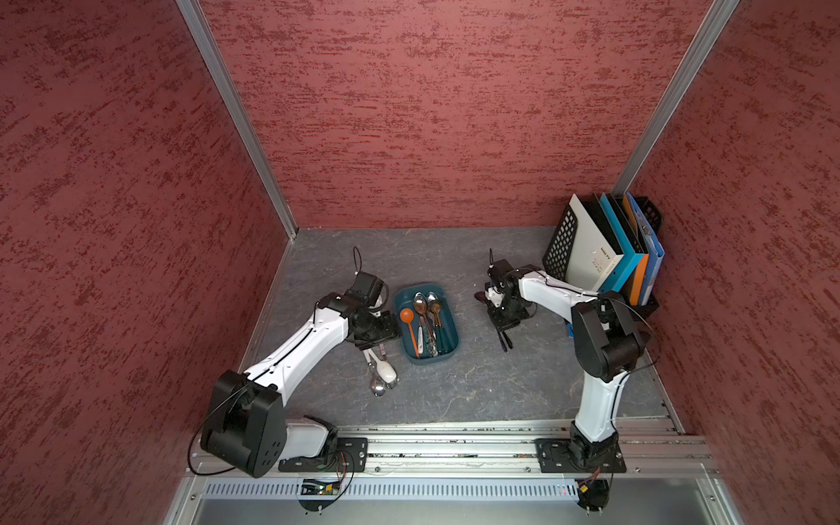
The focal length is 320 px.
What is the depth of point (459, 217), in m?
1.228
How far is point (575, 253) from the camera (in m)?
0.936
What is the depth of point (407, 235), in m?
1.220
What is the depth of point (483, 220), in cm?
123.2
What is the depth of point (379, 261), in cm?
113.6
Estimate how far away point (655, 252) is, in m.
0.781
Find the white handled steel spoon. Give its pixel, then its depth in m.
(378, 387), 0.854 m
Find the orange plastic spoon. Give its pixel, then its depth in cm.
(407, 316), 98.2 cm
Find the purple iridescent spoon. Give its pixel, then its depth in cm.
(483, 295), 96.8 cm
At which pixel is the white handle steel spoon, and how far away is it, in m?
(421, 304), 0.990 m
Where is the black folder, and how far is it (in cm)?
(593, 204), 88.9 cm
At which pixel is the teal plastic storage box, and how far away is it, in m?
(404, 295), 0.965 m
